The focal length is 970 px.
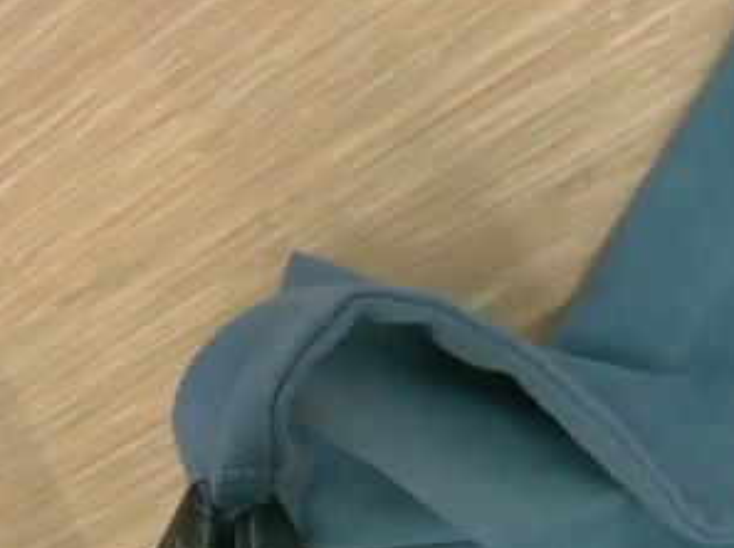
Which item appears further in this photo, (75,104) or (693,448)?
(75,104)

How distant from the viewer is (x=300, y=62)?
0.344 metres

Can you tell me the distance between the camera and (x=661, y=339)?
0.967 feet

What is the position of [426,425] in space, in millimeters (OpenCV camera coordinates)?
(14, 37, 239)

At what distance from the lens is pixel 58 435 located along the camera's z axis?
1.184 feet

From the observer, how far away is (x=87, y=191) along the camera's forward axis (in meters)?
0.365

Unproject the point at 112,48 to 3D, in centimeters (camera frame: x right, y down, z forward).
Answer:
(-9.5, -8.4, 36.6)

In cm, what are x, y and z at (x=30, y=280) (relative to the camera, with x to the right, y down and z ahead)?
(-13.1, 0.2, 36.9)

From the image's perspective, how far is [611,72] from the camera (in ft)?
1.038

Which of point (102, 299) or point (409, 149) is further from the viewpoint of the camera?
point (102, 299)

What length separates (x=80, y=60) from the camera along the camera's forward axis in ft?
1.211

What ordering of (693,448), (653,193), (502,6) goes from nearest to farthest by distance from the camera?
(693,448) < (653,193) < (502,6)

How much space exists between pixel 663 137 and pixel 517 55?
5.2 cm

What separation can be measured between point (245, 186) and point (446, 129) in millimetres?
72

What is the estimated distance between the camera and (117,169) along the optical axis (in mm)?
361

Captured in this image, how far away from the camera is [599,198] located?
12.38 inches

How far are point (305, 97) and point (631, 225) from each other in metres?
0.117

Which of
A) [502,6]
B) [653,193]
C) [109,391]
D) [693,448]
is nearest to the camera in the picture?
[693,448]

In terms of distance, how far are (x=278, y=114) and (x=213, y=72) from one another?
3.0 cm

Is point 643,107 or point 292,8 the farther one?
point 292,8

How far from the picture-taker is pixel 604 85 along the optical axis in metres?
0.317

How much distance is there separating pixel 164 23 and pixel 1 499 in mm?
194

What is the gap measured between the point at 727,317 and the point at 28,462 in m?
0.253
